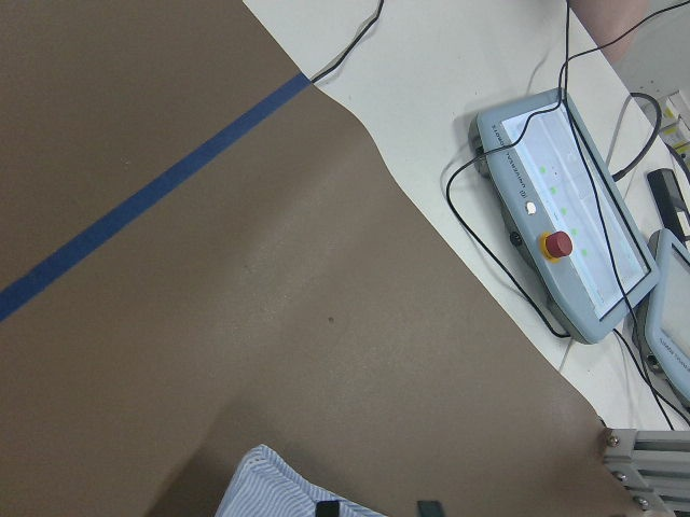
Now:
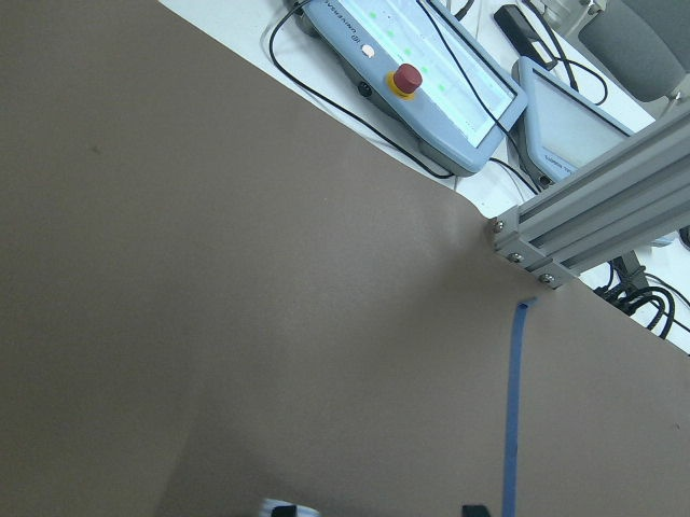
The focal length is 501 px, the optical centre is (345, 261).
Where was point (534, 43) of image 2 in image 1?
[679, 213]
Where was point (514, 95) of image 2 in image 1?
[648, 270]
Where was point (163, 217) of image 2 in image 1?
[360, 386]
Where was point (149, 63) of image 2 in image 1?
[378, 240]
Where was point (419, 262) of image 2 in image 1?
[537, 459]
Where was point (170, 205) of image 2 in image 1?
[367, 376]
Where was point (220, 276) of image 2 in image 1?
[388, 447]
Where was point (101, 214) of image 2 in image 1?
[321, 378]
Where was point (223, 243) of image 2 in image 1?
[396, 417]
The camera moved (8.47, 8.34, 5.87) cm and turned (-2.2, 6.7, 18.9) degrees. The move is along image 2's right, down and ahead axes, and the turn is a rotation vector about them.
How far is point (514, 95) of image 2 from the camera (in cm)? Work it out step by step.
Match in image 1: (648, 270)
Lens distortion: small
Without the rotation = (648, 270) rotated by (2.2, -6.7, -18.9) degrees = (559, 167)
Shift in y = 167 − 95 = 72 px
Pixels from centre = 167 − 261 = -94 px
Depth = (focal length × move down − pixels from centre × move ahead) ÷ shift = (501 × 8.34 − (-94) × 5.87) ÷ 72 = (4178.34 − (-551.78)) ÷ 72 = 4730.12 ÷ 72 = 65.7 cm
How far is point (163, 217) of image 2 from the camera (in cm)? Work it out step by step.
Match in image 1: (360, 386)
Lens distortion: small
Without the rotation = (360, 386) rotated by (2.2, -6.7, -18.9) degrees = (339, 364)
Shift in x = 339 − 163 = 176 px
Pixels from centre = 339 − 345 = -6 px
Depth = (focal length × move right − pixels from centre × move ahead) ÷ shift = (501 × 8.47 − (-6) × 5.87) ÷ 176 = (4243.47 − (-35.22)) ÷ 176 = 4278.69 ÷ 176 = 24.3 cm
